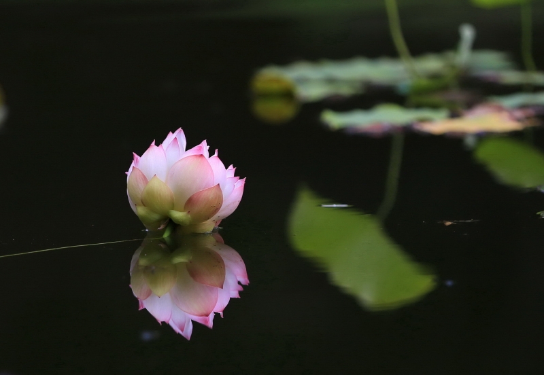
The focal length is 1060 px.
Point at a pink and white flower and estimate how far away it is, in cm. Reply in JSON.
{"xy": [182, 186], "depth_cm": 114.0}
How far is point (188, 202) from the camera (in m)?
1.146
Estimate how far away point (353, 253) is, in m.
1.153
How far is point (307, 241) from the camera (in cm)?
119.5
